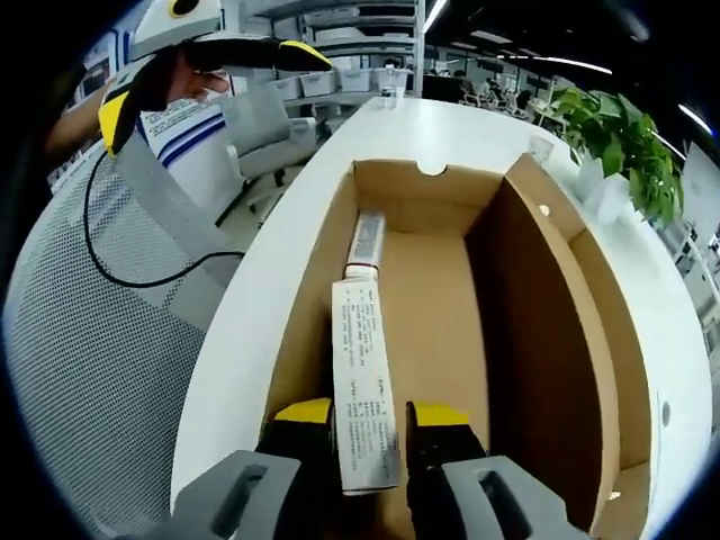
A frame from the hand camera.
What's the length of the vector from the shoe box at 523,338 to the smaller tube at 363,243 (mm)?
About 156 mm.
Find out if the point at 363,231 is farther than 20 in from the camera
No.
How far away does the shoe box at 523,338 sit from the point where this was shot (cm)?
It's roughly 14.8 cm from the lens.
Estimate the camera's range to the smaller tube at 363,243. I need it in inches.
Maybe 8.4 in.
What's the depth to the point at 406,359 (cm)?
The point at 406,359 sits about 17.6 cm away.
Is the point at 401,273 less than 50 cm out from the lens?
Yes.
